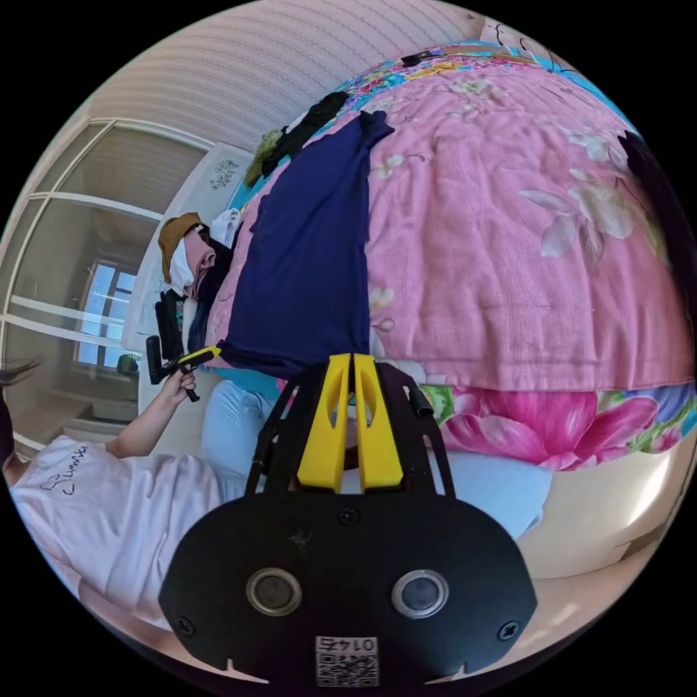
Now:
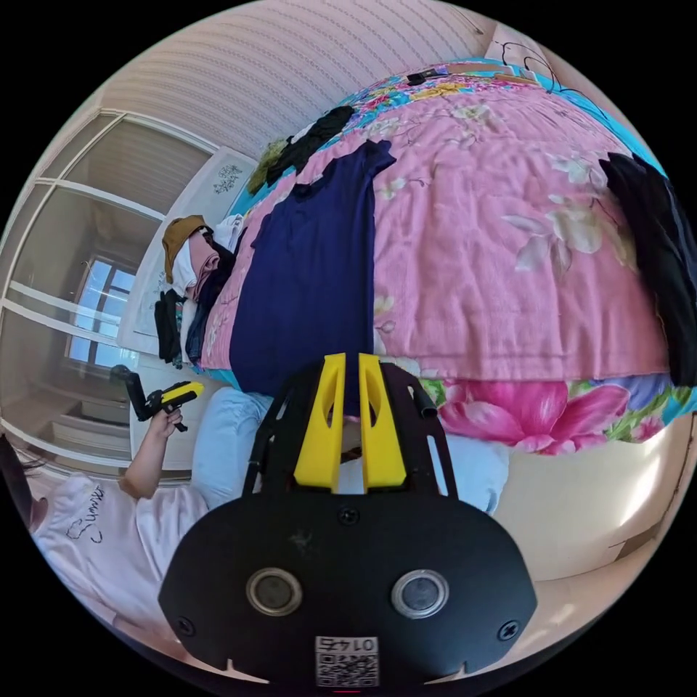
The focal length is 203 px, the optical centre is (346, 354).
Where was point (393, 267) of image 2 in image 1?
[391, 254]
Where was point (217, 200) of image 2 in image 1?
[214, 196]
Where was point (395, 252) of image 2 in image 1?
[394, 236]
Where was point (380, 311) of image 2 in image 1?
[377, 306]
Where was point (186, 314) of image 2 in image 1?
[186, 313]
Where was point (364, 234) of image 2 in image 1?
[359, 217]
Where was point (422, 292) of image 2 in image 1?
[428, 282]
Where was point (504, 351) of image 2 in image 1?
[530, 355]
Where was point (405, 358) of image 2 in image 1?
[407, 361]
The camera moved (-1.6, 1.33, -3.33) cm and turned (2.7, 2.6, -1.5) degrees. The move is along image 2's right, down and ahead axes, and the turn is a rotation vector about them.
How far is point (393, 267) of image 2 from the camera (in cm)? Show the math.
Match in image 1: (391, 254)
Lens distortion: too large to triangulate
Depth by eye ≈ 23.7 cm
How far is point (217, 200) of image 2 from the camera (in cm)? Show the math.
Match in image 1: (214, 196)
Lens distortion: too large to triangulate
Depth by eye ≈ 106.5 cm
